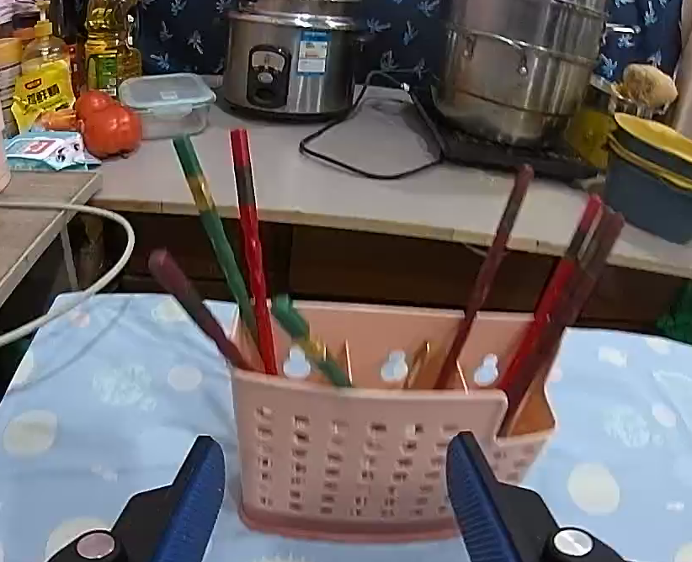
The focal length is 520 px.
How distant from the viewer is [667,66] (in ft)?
2.999

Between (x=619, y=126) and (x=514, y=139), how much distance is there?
0.175 metres

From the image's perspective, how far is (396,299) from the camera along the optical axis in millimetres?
813

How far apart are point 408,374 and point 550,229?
0.450m

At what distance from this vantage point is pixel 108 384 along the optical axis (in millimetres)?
395

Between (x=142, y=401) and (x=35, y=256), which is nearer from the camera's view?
(x=142, y=401)

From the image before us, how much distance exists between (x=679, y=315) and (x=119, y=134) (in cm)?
101.3

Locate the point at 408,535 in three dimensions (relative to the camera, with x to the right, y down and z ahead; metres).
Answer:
(0.043, 0.169, 0.315)

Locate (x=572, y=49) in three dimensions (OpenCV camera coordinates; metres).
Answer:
(0.350, -0.362, 0.692)

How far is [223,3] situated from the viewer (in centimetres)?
99.7

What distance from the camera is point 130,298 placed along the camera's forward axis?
1.595 feet

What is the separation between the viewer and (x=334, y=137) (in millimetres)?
839

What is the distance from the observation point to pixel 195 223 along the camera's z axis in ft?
2.366

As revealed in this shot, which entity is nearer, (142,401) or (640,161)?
(142,401)

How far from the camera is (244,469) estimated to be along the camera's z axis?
282 mm

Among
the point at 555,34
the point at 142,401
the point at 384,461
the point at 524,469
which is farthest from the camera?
the point at 555,34

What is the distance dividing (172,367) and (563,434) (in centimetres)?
34.2

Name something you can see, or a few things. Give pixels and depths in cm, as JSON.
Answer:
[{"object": "steel steamer pot", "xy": [522, 53], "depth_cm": 68.6}, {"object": "counter", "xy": [373, 190], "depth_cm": 68.3}, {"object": "rice cooker", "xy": [295, 45], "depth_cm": 77.2}, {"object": "pink perforated utensil holder", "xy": [375, 436], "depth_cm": 25.2}]
